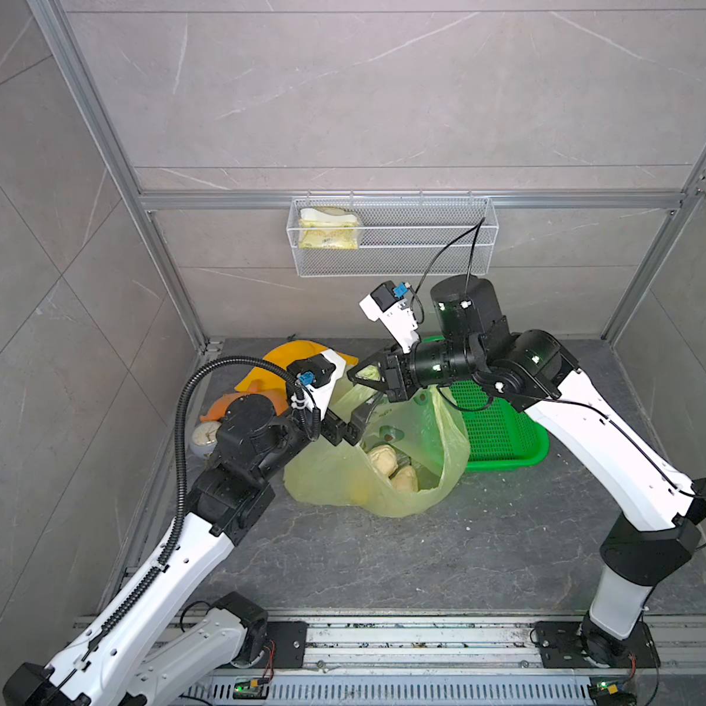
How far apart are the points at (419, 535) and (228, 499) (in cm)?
49.5
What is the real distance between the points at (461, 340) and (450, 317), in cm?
3.2
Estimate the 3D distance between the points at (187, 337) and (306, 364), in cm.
76.8
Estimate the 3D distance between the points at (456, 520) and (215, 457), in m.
0.56
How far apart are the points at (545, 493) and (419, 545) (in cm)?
30.3
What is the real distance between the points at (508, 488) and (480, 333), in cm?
58.0
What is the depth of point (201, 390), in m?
1.15
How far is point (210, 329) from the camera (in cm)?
125.1
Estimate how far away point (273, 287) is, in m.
1.14
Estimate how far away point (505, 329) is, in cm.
50.0
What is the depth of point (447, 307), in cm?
47.6
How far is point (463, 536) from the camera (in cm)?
87.8
